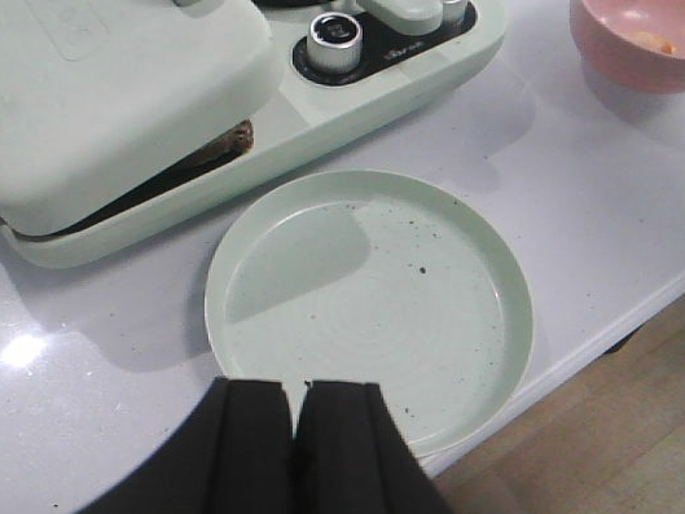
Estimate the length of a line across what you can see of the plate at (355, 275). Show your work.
Physical size ≈ 18.4 cm
Edges: (216, 252), (529, 353)
Size in pixels = √((529 - 216)² + (353 - 252)²) = 329 px
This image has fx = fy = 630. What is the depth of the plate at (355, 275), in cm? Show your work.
Distance from the camera = focal length · physical size / size in pixels = 630 · 18.4 / 329 = 35.2 cm
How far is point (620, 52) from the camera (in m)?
0.426
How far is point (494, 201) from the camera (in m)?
0.421
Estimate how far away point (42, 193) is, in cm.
29.5
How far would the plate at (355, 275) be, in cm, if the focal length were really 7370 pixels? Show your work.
Distance from the camera = focal length · physical size / size in pixels = 7370 · 18.4 / 329 = 412.2 cm
